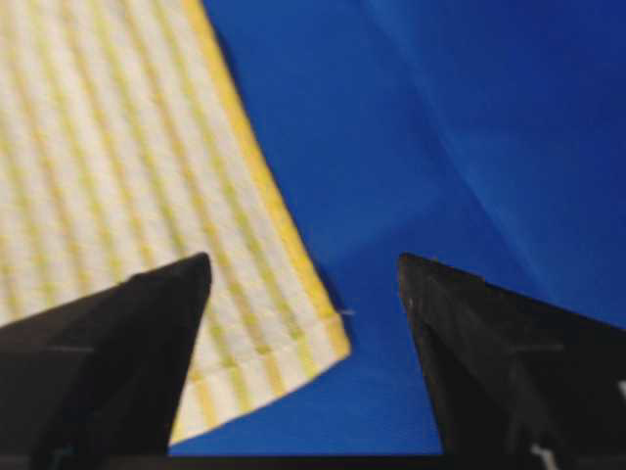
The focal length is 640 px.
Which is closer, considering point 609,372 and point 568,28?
point 609,372

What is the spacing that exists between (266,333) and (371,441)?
5.8 cm

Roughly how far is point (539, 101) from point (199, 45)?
15.8cm

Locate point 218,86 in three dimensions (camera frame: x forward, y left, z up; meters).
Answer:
(0.290, 0.041, 0.072)

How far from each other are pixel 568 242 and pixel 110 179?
197 mm

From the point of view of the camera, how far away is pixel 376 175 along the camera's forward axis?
0.273 m

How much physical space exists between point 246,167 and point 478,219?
0.102 metres

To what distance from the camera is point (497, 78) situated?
0.289 meters

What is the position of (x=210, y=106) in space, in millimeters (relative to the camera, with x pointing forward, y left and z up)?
(286, 44, 62)

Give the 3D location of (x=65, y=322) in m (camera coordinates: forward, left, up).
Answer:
(0.095, 0.036, -0.012)

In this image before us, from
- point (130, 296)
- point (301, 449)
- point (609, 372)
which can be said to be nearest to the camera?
point (609, 372)

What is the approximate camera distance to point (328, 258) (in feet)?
0.863

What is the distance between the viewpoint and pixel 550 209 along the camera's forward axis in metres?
0.269

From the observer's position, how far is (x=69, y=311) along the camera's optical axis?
10.0 cm

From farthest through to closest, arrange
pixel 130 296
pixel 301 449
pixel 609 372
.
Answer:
pixel 301 449 > pixel 130 296 > pixel 609 372

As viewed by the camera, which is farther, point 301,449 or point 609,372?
point 301,449

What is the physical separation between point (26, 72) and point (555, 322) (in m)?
0.274

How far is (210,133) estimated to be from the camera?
0.282 meters

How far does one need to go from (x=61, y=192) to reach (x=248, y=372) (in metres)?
0.113

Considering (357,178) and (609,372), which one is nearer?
(609,372)

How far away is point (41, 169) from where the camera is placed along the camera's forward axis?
0.278 metres

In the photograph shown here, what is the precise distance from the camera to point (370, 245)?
26.4 centimetres

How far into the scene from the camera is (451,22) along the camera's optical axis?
29.8 centimetres
